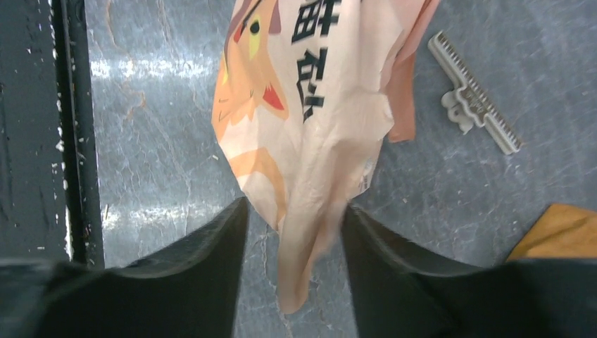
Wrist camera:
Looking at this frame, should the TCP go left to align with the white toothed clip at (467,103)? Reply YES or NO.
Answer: NO
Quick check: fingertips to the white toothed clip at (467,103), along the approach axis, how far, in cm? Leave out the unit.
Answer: 15.1
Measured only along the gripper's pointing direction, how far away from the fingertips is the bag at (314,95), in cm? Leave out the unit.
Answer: 1.0
